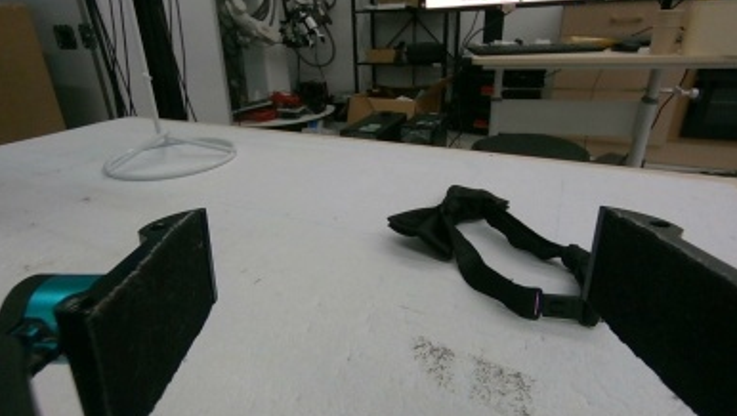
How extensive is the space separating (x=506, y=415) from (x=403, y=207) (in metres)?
0.185

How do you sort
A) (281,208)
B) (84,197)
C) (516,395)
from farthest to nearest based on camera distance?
(84,197) → (281,208) → (516,395)

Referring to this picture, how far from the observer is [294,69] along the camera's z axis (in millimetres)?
3330

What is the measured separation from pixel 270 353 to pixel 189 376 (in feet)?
0.110

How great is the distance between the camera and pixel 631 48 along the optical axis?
1382mm

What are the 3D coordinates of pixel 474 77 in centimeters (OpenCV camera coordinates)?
(67.1, -83.2, 265.7)

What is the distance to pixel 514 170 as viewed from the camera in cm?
38.2

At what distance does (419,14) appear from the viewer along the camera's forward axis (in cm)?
297.6

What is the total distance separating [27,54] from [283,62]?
68.65 inches

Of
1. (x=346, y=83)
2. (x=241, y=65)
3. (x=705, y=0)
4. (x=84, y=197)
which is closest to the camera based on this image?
(x=84, y=197)

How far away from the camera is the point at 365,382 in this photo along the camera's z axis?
16.6 cm

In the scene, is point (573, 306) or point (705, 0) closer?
point (573, 306)

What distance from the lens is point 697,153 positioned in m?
2.064

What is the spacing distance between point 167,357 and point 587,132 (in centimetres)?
193.1

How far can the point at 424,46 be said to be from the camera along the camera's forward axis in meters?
2.854

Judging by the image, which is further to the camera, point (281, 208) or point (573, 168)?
point (573, 168)

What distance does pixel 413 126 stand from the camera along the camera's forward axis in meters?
1.777

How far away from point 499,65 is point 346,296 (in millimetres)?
1288

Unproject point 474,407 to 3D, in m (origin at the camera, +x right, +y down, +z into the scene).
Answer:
(0.039, 0.074, 0.154)

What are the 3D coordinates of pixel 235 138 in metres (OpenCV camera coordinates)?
(-0.168, -0.088, 0.520)

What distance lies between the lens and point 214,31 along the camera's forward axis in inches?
81.58

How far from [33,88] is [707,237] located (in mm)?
2081

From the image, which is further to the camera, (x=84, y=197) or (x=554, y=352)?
(x=84, y=197)
